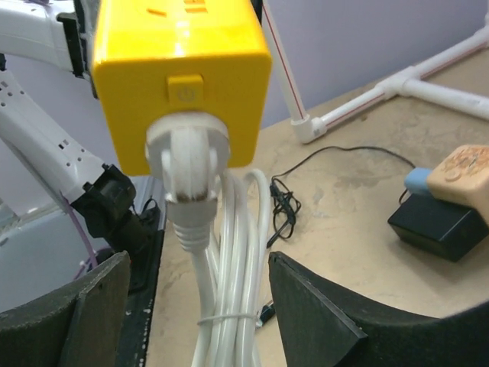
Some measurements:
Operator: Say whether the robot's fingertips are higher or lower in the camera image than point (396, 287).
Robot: higher
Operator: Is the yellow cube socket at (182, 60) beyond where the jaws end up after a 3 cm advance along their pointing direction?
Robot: no
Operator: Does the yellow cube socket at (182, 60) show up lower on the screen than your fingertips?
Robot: no
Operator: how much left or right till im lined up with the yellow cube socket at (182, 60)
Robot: left by 0.5 cm
